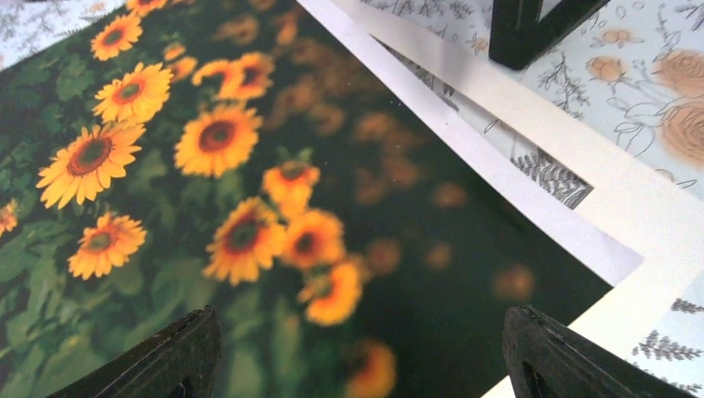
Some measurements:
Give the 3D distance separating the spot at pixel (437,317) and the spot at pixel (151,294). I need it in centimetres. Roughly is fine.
14 centimetres

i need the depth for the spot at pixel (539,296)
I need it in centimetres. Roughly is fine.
15 centimetres

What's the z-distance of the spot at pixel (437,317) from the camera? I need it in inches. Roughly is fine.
6 inches

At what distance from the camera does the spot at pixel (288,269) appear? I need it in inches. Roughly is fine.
7 inches

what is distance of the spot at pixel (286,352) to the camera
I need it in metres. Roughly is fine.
0.16 metres

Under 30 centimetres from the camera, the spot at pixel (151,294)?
yes

